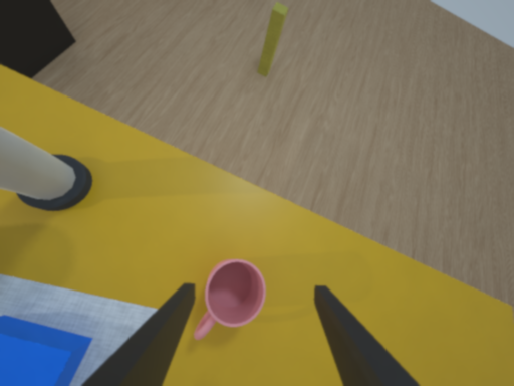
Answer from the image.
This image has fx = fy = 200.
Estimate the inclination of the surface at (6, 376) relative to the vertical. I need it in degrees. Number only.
90
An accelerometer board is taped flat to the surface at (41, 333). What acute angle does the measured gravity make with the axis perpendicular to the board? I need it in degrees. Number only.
90
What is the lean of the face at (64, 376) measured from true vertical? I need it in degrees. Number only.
0
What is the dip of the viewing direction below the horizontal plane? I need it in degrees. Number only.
68
